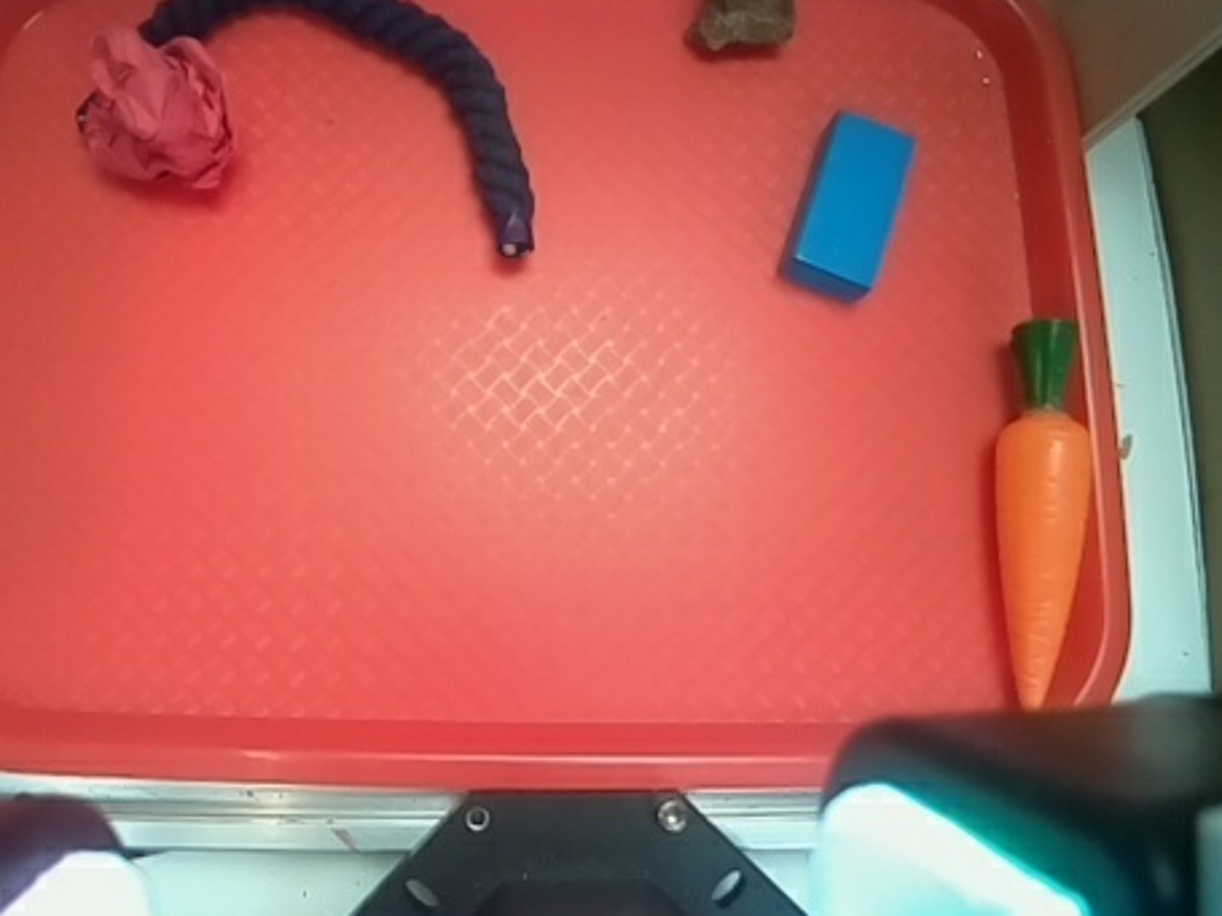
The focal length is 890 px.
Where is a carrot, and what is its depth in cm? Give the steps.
Location: (1043, 509)
Opposite edges: (995, 511), (1089, 511)
Apparent size = 1089 - 995 = 94 px
Real size ≈ 3.0 cm
Depth = focal length × real size / apparent size = 890 × 3.0 / 94 = 28.4 cm
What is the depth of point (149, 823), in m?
0.301
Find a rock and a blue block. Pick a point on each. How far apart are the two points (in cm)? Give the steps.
Rock: pixel (747, 1), depth ≈ 31.4 cm
Blue block: pixel (852, 202), depth ≈ 31.0 cm
Offset across the image ≈ 8.4 cm
Depth offset = 31.4 - 31.0 = 0.4 cm
Total distance = √(offset across the image² + depth offset²) = √(8.4² + 0.4²) = 8.4 cm
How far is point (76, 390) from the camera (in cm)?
31.4
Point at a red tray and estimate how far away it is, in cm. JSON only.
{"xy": [487, 509], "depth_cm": 31.0}
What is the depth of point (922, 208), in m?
0.323
